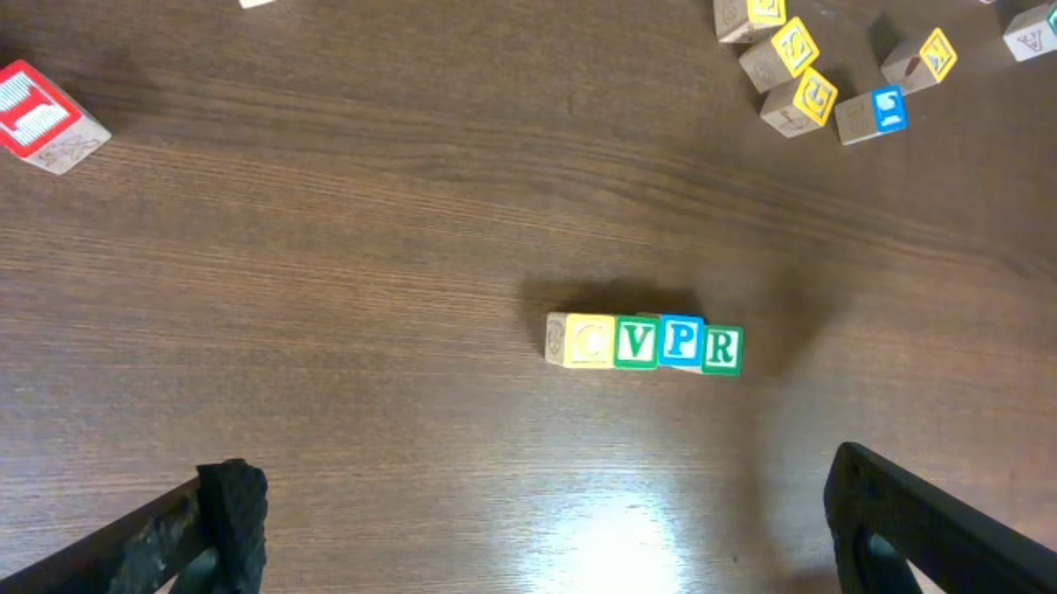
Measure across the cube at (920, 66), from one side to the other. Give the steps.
Real size ≈ 4.0 cm
Edge pixels: (907, 40), (930, 86)
Apparent size = √((930 − 907)² + (86 − 40)²) = 51 px
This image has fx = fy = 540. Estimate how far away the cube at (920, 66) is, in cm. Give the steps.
Distance = focal length × real size ÷ apparent size = 540 × 4.0 ÷ 51 = 42.4 cm
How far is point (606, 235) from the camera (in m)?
0.338
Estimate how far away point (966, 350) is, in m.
0.456
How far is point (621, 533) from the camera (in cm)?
34.4
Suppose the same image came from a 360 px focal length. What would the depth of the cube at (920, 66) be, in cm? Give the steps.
Distance = focal length × real size ÷ apparent size = 360 × 4.0 ÷ 51 = 28.2 cm
